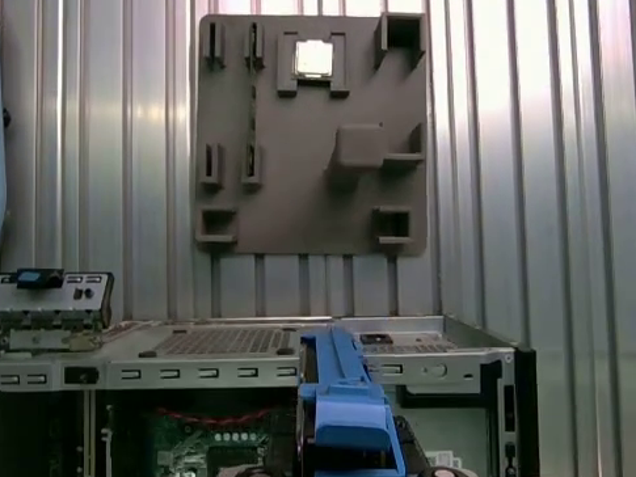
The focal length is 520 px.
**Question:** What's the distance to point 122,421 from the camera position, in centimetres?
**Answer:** 39.0 cm.

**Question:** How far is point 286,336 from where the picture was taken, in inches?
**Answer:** 14.3 in.

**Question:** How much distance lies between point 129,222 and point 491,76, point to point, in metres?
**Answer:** 0.357 m.

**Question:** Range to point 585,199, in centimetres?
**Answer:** 47.7 cm.

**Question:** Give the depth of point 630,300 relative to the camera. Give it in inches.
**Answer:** 18.7 in.

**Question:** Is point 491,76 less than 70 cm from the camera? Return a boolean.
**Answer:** True

